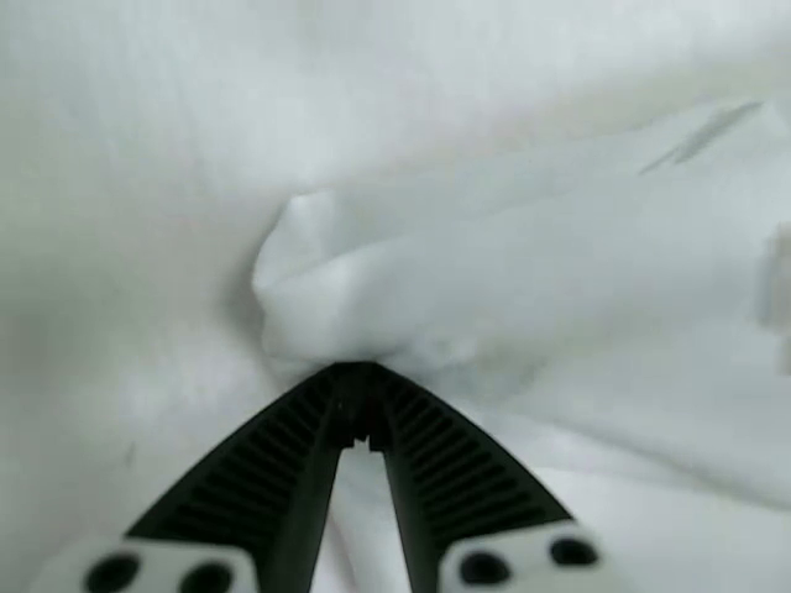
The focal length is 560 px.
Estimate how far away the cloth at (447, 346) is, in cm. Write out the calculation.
Actual size ≈ 12.8 cm
Edge pixels: (263, 346), (778, 346)
Apparent size = 778 - 263 = 515 px
Distance = focal length * actual size / apparent size = 560 * 12.8 / 515 = 13.9 cm
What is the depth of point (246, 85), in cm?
11.7
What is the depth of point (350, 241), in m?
0.125
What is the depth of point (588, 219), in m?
0.128
